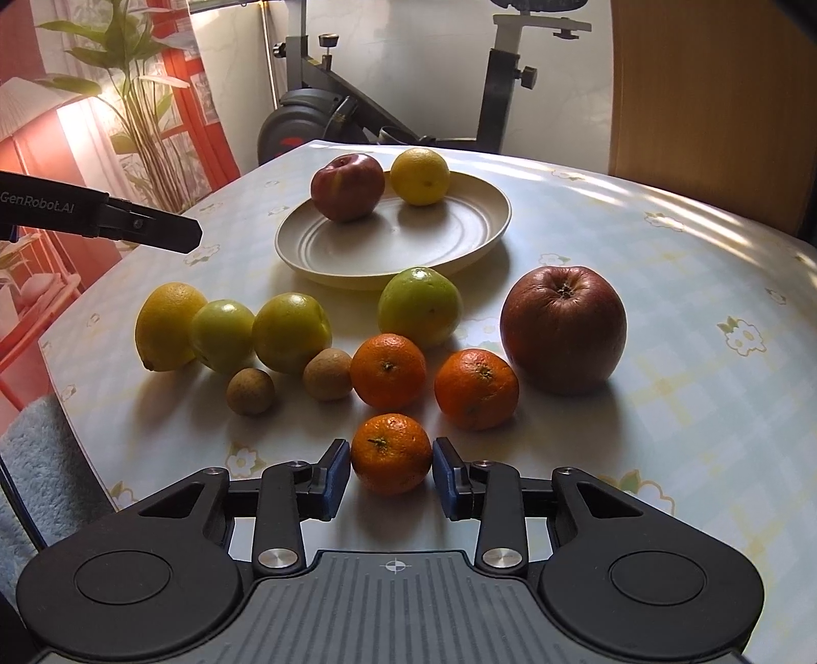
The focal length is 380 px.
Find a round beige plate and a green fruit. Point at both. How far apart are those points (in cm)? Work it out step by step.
Round beige plate: at (358, 254), depth: about 30.3 cm
Green fruit: at (421, 305), depth: about 19.7 cm
Difference across the image: about 7.1 cm
Depth difference = 30.3 - 19.7 = 10.6 cm
Distance = sqrt(difference across the image^2 + depth difference^2) = sqrt(7.1^2 + 10.6^2) = 12.8 cm
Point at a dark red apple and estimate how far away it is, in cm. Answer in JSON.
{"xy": [562, 321], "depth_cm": 15.6}
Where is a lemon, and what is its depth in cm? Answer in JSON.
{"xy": [168, 310], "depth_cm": 21.8}
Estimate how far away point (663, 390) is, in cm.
17.4
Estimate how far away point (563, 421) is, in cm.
17.7
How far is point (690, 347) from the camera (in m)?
0.19
